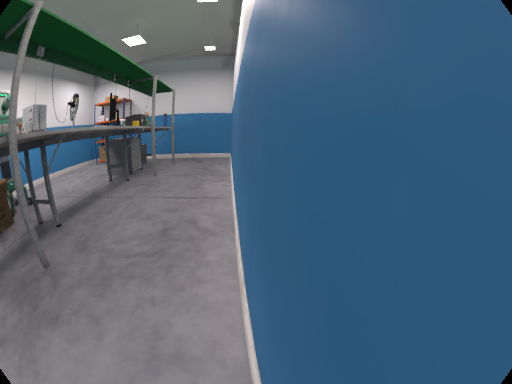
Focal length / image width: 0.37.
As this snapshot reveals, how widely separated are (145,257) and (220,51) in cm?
441.0

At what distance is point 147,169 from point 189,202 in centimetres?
198.0

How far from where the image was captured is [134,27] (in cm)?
178.0

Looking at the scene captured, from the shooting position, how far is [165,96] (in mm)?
3815

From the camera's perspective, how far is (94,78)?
3.145 metres

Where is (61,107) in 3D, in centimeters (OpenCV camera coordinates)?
(-438.0, -190.3, 224.6)

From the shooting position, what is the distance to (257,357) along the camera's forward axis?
34.5cm

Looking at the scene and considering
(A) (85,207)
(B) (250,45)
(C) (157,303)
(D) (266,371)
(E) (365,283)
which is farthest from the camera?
(A) (85,207)

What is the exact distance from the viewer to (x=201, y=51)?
3.331 m

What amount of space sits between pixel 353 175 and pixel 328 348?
0.100 meters

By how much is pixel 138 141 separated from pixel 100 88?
3.035 meters

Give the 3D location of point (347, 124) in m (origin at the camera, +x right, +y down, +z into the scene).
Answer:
(0.043, -0.032, 0.077)

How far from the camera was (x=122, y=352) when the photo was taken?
341mm

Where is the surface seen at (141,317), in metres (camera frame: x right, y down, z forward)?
(-0.437, 0.479, 0.508)

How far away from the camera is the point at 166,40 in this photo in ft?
8.340

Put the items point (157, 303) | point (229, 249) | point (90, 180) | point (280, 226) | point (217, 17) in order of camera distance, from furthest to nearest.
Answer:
point (90, 180), point (217, 17), point (229, 249), point (157, 303), point (280, 226)

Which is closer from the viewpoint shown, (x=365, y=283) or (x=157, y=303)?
(x=365, y=283)

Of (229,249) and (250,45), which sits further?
(229,249)

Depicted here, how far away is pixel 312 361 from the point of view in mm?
92

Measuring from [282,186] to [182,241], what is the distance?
1032 mm

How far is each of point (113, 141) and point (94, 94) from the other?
10.004 ft

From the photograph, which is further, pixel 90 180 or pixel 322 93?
pixel 90 180

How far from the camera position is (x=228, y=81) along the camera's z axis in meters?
3.942
